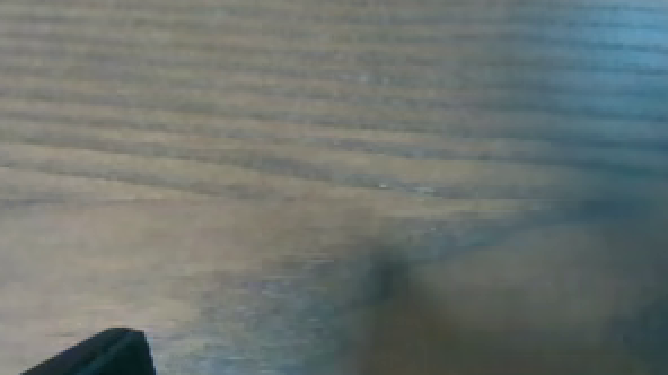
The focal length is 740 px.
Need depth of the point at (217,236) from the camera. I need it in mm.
198

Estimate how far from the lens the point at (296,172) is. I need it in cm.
20.0

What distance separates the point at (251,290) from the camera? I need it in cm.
19.2

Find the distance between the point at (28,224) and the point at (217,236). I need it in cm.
5.1

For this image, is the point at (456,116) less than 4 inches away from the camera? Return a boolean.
False

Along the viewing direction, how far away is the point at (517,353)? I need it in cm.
17.1

